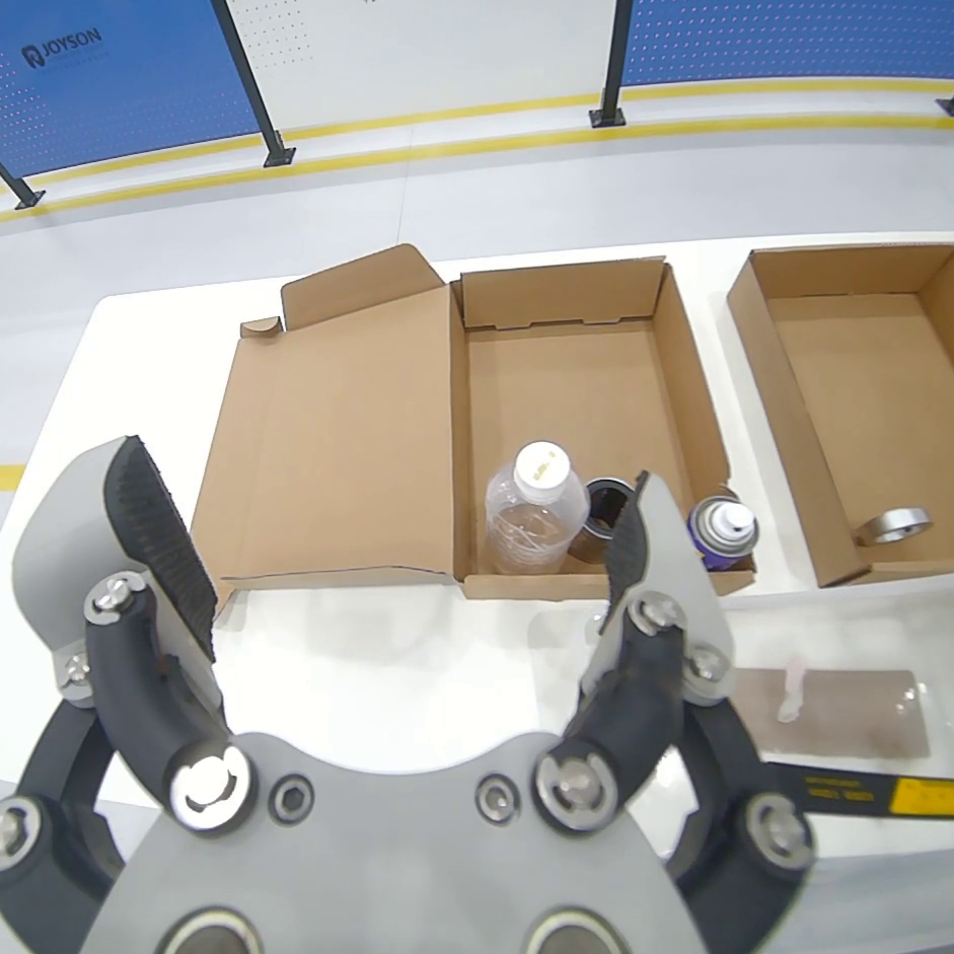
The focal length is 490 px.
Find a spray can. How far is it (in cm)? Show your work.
Location: (722, 526)
Opposite edges: (709, 497), (739, 562)
Size in the image = sqrt((739 - 709)^2 + (562 - 497)^2) = 72 px
Physical size: about 4.7 cm
Distance = focal length * physical size / size in the image = 490 * 4.7 / 72 = 32.0 cm
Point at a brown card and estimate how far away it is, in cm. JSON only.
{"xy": [841, 712], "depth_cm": 34.0}
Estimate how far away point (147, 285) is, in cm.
194.9
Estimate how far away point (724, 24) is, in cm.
169.1
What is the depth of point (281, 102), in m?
2.103
